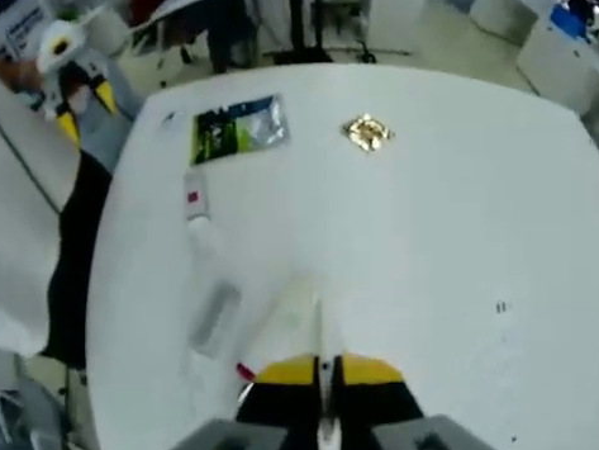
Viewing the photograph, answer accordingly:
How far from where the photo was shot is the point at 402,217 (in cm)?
31.9

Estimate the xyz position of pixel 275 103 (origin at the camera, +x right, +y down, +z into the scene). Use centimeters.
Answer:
(-4.5, -20.8, 42.0)

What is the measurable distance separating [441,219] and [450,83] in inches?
13.47

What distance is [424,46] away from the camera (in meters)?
1.713

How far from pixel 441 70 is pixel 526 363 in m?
2.060

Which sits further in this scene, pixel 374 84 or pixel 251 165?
pixel 374 84

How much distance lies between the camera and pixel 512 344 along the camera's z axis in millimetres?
234

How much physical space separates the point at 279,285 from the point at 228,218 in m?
0.112

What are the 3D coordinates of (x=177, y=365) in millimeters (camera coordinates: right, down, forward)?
(-154, 168, 268)

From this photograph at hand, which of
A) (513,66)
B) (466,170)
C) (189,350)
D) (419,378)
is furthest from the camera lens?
(513,66)

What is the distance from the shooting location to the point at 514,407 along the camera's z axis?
19.5 centimetres

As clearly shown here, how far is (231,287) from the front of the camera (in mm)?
276

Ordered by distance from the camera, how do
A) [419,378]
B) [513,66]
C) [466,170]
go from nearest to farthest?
[419,378] → [466,170] → [513,66]

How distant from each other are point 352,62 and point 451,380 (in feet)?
6.260

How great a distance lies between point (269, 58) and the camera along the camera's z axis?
1.671m

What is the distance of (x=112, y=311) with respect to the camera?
30.1 centimetres

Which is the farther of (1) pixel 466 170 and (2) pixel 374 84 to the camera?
(2) pixel 374 84

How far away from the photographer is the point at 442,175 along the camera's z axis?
34.1 cm

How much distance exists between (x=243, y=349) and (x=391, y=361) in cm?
16.6

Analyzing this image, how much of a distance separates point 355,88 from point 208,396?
0.522 m

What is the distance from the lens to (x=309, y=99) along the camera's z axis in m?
0.420

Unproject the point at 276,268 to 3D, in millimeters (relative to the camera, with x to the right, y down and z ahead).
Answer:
(-27, 50, 307)

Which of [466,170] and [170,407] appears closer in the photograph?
[170,407]
